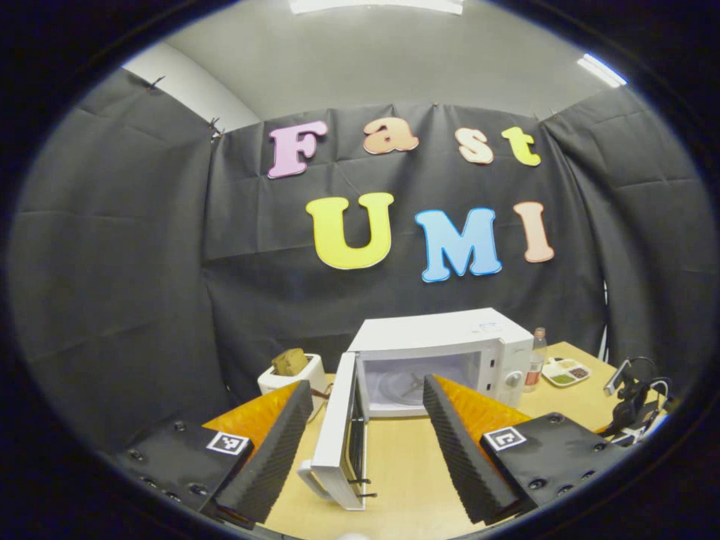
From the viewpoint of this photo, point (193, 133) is 80.4 cm away.
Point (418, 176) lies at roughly 95.5 cm from the camera.
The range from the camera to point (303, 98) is 181.9 cm.
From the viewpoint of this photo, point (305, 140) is 97.7 cm away.
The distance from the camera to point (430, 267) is 92.3 cm.
